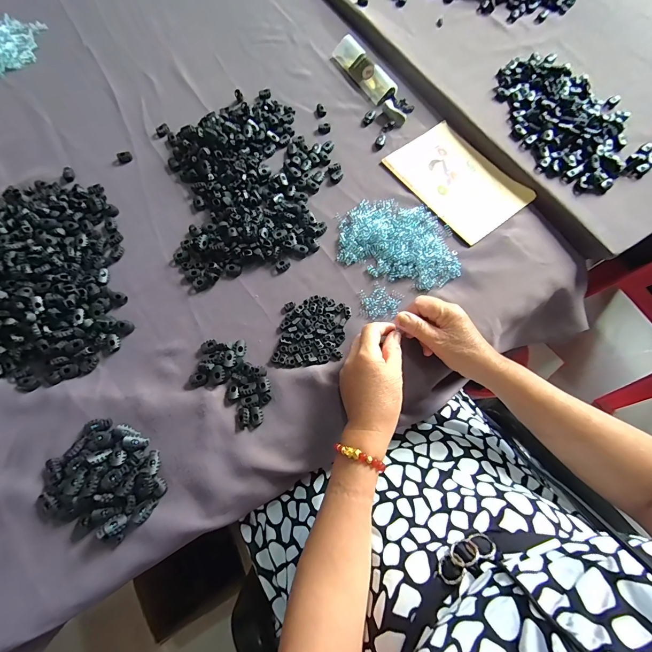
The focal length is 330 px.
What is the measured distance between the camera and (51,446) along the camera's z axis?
1.306ft

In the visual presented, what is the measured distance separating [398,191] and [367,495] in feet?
1.478

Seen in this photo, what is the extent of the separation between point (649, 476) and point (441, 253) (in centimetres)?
33.9

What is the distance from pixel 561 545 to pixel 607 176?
54.3 cm

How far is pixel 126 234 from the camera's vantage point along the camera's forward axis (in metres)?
0.506

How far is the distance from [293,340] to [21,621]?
404mm

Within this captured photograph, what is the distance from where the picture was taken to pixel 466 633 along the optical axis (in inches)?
8.82

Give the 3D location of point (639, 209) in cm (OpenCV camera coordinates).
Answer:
(47.2, -17.5, 49.9)

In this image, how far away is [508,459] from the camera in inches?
16.04

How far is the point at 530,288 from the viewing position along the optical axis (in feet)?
1.577

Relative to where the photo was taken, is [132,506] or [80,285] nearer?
[132,506]

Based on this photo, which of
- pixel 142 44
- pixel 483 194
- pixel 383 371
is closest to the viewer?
pixel 383 371

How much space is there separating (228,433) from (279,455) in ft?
0.222

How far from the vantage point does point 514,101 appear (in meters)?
0.583

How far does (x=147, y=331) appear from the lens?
456mm

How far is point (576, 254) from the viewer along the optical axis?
509 millimetres

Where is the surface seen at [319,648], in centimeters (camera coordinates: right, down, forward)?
(-0.5, 26.3, 27.0)

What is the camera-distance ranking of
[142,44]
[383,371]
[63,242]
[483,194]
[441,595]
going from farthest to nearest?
[142,44] > [483,194] > [63,242] > [383,371] > [441,595]

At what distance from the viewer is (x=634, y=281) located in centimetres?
71.7

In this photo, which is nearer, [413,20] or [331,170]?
[331,170]

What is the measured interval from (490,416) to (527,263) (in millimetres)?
232

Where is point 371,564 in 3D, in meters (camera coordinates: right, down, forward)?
(0.046, 0.239, 0.333)

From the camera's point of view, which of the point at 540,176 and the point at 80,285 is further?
the point at 540,176
